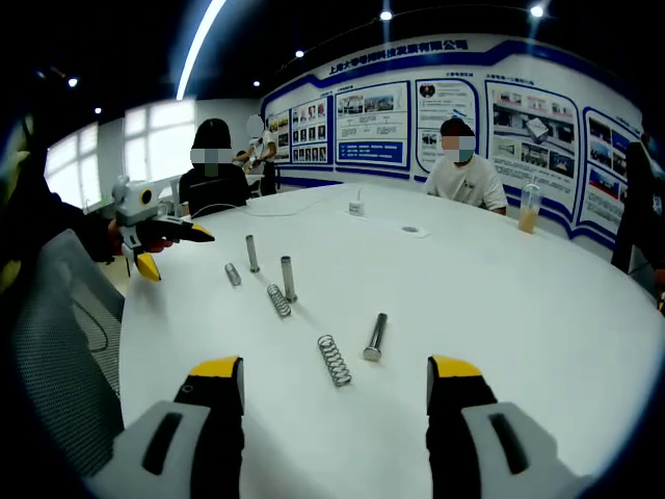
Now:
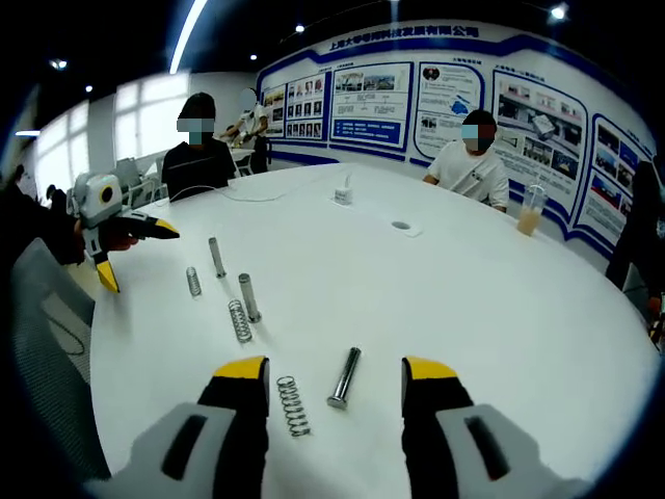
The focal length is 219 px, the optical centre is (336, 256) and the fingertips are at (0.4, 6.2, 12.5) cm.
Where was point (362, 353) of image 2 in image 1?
[389, 319]
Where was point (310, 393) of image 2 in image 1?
[348, 351]
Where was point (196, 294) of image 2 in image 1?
[237, 284]
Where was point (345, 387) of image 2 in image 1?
[378, 338]
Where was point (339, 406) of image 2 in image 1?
[373, 359]
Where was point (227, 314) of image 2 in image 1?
[265, 298]
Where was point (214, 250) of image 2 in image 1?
[250, 246]
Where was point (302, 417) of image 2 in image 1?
[344, 370]
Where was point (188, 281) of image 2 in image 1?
[228, 274]
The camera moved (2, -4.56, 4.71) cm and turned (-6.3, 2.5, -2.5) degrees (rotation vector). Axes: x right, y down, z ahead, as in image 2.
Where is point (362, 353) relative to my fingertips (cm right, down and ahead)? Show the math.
In image 1: (389, 319)
Lens distortion: small
Without the rotation = (389, 319) rotated by (6.3, -2.5, 2.5) degrees = (376, 295)
Shift in y = 295 - 353 = -58 px
Pixels from centre = 295 - 256 = 39 px
Depth = (focal length × move down - pixels from centre × move ahead) / shift = (219 × (-4.56) - 39 × 4.71) / (-58) = (-998.64 - 183.69) / (-58) = -1182.33 / (-58) = 20.4 cm
Right of the camera ≈ 2.6 cm
Down from the camera ≈ 9.7 cm
Offset = (right, down, depth) - fingertips = (2.6, 9.7, 20.4) - (0.4, 6.2, 12.5) = (2.2, 3.5, 7.9) cm
Between the fingers? no
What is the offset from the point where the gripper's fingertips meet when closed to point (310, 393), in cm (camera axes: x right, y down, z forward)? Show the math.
In image 1: (348, 351)
Lens distortion: too large to triangulate
Depth by eye ≈ 15.5 cm
Right of the camera ≈ -2.2 cm
Down from the camera ≈ 11.3 cm
Offset = (right, down, depth) - fingertips = (-2.2, 11.3, 15.5) - (0.4, 6.2, 12.5) = (-2.6, 5.1, 3.0) cm
Between the fingers? no
